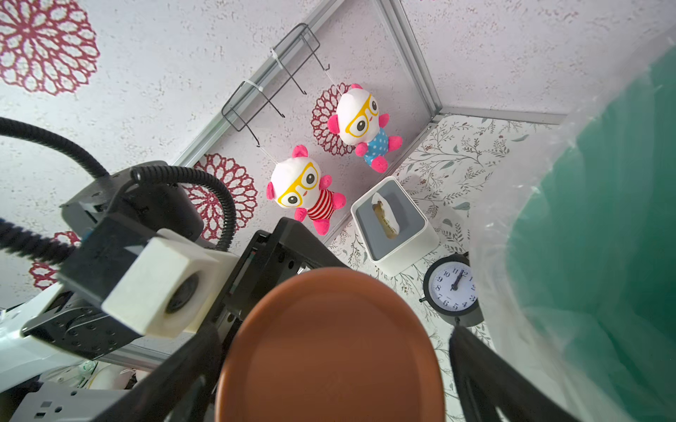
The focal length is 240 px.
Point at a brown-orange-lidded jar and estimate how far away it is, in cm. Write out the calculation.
Pixel: (332, 355)
Endpoints: (232, 344), (431, 344)
Size in pixels = 431 − 232 = 199 px
Real size ≈ 7.0 cm
Distance from the camera = focal length × real size / size in pixels = 240 × 7.0 / 199 = 8.4 cm
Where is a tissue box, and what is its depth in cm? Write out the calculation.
Pixel: (395, 254)
Endpoints: (364, 244), (418, 207)
Size in pixels = √((418 − 364)² + (244 − 207)²) = 65 px
Real size ≈ 12.4 cm
Distance from the camera = focal length × real size / size in pixels = 240 × 12.4 / 65 = 45.8 cm
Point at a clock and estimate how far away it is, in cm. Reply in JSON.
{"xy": [449, 287], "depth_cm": 35.7}
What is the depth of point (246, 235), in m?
0.639
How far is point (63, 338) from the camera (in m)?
0.183
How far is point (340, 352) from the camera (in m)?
0.085
